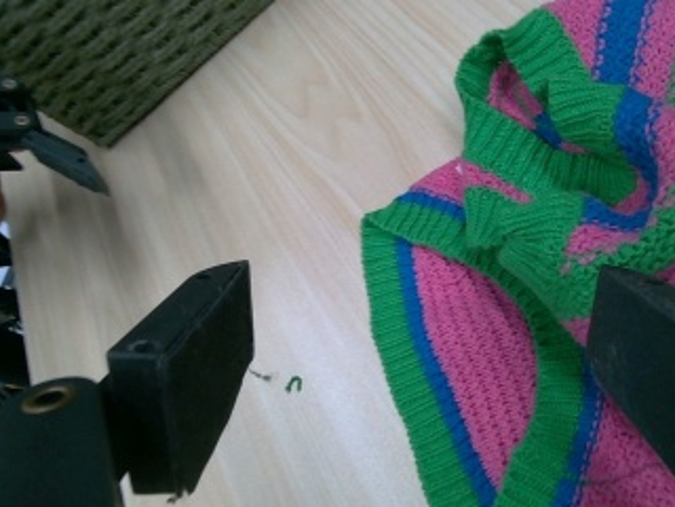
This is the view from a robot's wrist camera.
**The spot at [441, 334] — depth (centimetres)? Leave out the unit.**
17.8

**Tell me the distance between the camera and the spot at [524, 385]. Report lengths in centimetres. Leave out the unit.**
16.1

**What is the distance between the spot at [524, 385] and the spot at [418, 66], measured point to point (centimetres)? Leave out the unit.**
16.7

